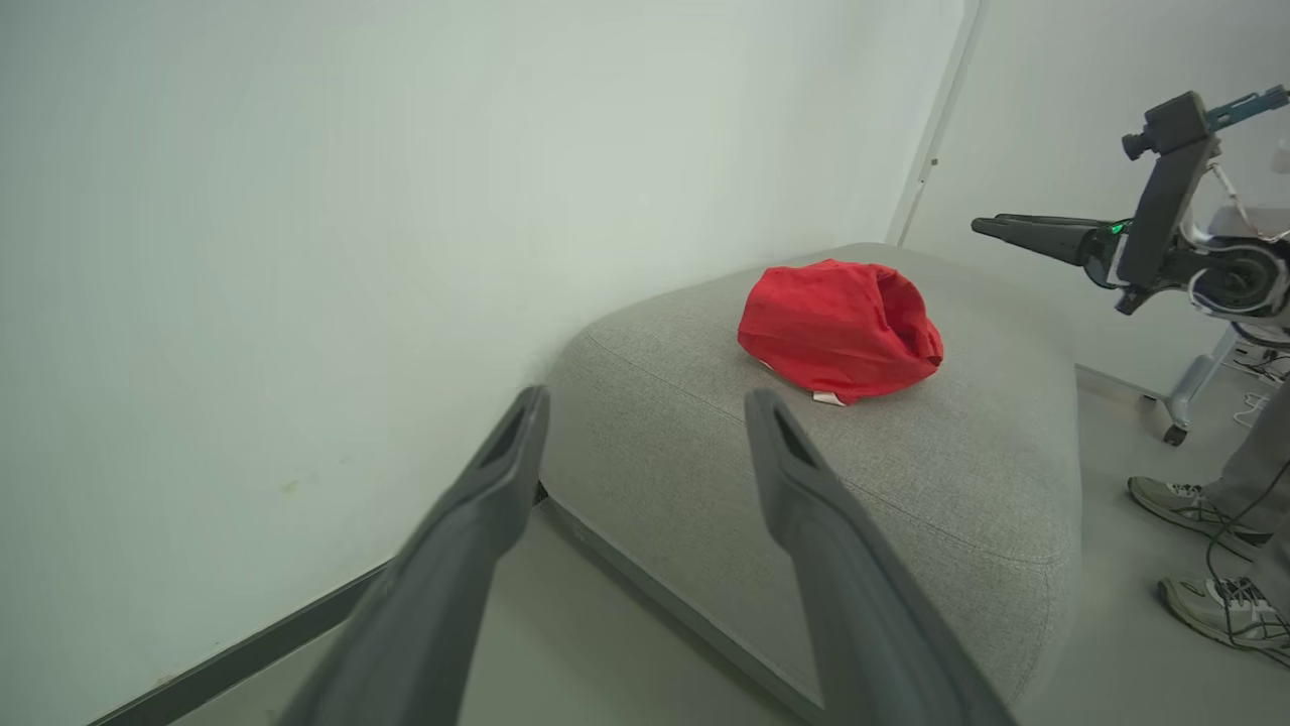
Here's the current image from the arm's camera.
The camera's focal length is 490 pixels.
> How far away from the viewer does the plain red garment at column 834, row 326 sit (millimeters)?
432 millimeters
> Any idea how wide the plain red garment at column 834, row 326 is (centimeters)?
12.2 centimeters
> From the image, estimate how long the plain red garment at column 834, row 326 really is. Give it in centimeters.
18.4 centimeters
